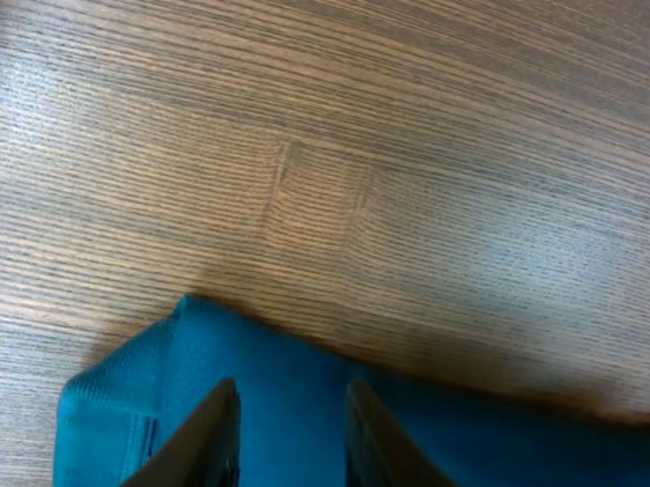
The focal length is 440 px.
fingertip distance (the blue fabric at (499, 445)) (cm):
15.0
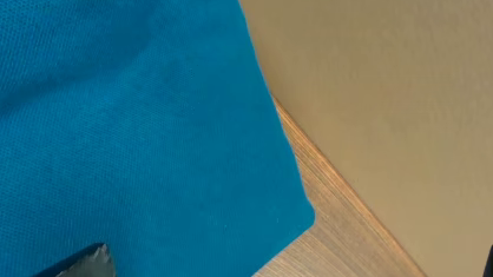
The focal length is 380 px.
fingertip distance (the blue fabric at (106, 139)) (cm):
10.9
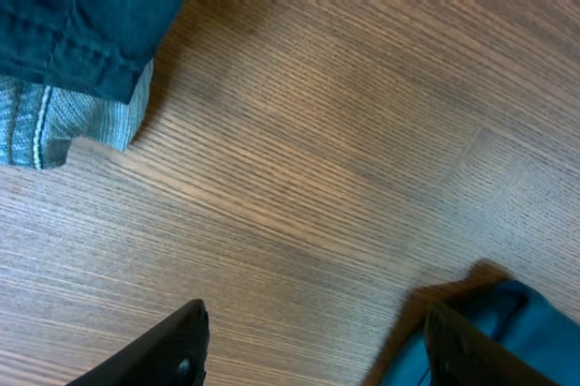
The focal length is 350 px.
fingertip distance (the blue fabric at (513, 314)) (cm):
17.9
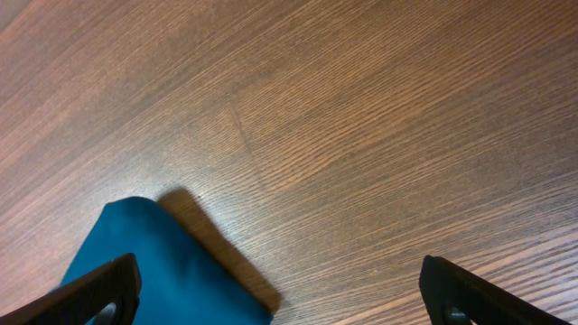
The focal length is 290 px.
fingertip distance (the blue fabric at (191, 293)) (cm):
19.4
